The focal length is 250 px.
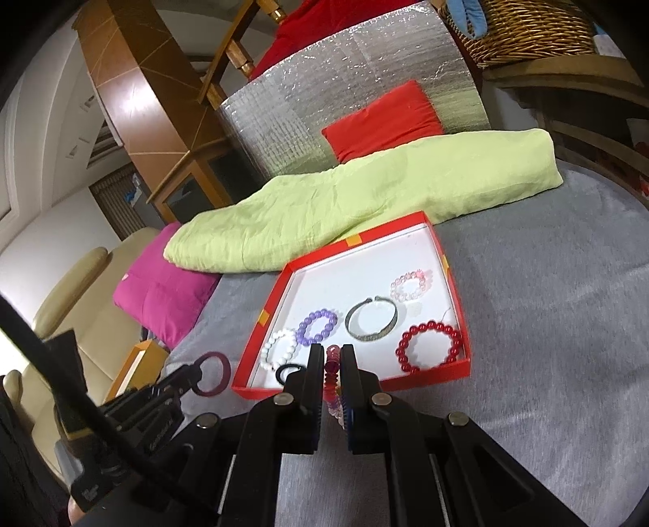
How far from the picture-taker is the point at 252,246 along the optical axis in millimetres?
482

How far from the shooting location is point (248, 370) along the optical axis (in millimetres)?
307

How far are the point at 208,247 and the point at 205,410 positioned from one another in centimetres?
36.0

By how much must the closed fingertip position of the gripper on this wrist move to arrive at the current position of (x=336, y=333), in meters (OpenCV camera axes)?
(0.008, 0.021, 0.165)

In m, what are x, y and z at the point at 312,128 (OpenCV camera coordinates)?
(-0.066, -0.627, 0.849)

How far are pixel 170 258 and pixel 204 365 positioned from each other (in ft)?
1.119

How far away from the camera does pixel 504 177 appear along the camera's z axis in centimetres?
28.5

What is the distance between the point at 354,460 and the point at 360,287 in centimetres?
22.3

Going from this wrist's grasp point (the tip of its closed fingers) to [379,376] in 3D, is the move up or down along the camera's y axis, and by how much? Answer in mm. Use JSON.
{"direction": "down", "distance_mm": 50}

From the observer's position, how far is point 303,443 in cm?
6.7

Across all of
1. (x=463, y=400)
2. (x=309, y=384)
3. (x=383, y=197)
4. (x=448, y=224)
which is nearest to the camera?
(x=309, y=384)

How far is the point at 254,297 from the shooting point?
49.1cm

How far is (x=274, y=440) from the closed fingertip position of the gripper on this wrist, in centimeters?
7.3

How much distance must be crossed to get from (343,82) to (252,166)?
54.7cm

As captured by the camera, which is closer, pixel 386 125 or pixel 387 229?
pixel 387 229

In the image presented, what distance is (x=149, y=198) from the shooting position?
947mm

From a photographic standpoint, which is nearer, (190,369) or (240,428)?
(240,428)

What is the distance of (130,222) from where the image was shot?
3372 millimetres

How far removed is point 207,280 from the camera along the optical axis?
0.607m

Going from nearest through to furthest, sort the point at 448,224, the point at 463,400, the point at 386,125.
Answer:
the point at 463,400, the point at 448,224, the point at 386,125

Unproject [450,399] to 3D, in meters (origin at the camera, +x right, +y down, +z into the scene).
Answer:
(0.100, 0.093, 0.173)

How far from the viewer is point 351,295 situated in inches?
13.21

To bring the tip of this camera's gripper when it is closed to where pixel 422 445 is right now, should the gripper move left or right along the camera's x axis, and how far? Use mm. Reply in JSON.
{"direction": "right", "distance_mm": 24}

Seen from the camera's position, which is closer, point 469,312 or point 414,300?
point 469,312

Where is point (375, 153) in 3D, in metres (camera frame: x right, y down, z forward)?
(0.138, -0.391, 0.656)

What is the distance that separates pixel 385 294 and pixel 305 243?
0.206 metres

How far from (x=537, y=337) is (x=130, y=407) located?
1.214 feet
